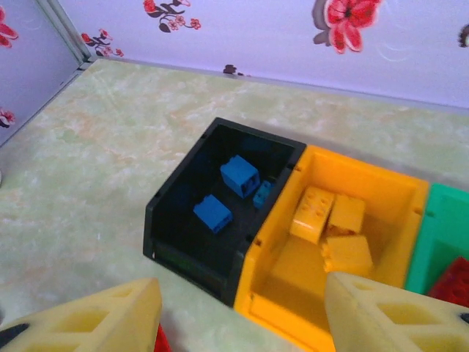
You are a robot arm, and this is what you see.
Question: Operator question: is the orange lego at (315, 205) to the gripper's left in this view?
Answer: no

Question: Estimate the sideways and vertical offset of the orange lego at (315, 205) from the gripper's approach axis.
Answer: right 8.3 centimetres / down 8.6 centimetres

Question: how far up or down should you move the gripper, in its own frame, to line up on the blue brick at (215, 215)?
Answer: down 11.6 centimetres

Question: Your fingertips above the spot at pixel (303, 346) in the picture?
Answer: yes

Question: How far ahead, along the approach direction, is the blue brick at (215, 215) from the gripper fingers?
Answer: 22.5 centimetres

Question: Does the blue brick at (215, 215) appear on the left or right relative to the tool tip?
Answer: left

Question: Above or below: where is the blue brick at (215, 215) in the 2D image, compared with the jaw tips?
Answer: above

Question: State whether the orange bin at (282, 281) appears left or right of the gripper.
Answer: right

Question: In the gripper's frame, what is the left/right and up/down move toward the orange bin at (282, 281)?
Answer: right 4.7 centimetres / down 15.9 centimetres

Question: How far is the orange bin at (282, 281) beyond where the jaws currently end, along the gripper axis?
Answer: 16.1 centimetres

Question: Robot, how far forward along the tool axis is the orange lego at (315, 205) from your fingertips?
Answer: 19.8 centimetres

